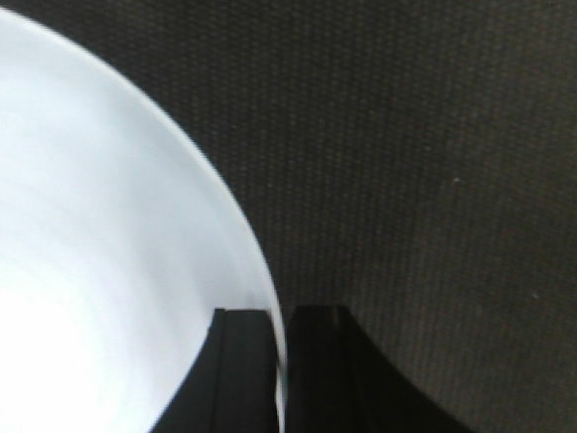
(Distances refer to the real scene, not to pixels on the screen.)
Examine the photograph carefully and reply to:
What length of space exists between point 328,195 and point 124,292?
2.30 inches

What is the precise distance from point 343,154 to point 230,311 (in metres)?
0.05

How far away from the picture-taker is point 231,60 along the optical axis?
11.4 centimetres

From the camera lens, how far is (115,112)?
0.361 ft

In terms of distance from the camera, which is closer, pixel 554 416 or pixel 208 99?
pixel 208 99

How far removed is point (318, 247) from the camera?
129 millimetres

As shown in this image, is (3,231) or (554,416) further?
(554,416)

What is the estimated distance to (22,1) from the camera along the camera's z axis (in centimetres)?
11.1

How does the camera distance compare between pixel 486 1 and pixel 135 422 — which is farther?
pixel 135 422

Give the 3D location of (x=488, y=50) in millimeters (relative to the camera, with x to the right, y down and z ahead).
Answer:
(45, -38, 112)

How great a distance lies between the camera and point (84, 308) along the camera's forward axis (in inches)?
5.12

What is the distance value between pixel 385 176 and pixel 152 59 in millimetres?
63

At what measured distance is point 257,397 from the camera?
80mm

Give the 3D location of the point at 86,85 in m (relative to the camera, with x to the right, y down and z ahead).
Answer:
(-0.045, -0.029, 0.109)

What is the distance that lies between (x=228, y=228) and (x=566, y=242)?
8.5 centimetres

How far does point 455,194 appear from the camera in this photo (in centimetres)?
12.4

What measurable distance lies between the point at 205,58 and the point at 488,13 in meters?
0.06

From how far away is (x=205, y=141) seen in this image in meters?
0.12

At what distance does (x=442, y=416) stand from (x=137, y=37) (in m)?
0.10

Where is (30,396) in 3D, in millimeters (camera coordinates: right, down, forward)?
(-71, 50, 135)

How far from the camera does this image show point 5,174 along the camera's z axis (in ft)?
0.38
